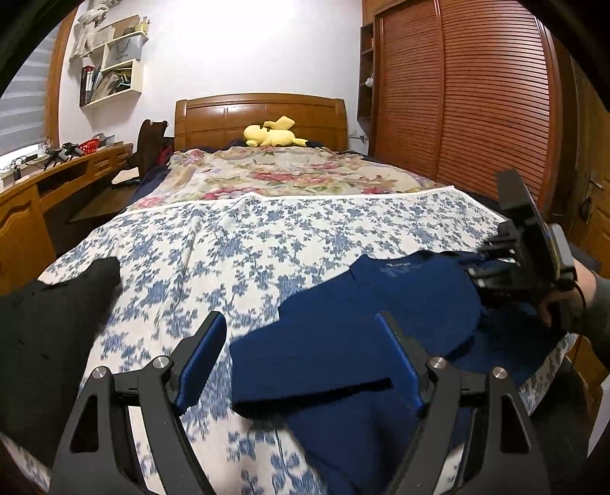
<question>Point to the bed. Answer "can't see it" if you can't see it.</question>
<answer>(244, 244)</answer>
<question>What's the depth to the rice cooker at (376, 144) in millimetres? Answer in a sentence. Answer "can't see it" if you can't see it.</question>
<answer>can't see it</answer>
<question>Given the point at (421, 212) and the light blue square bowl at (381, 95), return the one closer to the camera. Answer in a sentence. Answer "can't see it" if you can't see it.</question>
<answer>can't see it</answer>
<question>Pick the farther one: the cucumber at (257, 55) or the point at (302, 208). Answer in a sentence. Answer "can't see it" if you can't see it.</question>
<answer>can't see it</answer>
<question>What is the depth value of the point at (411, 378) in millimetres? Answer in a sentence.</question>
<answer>The camera's distance to the point at (411, 378) comes out to 67 mm.</answer>
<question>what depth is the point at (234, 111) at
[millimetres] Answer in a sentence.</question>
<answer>Along the camera's viewing axis, the point at (234, 111) is 1511 mm out.</answer>
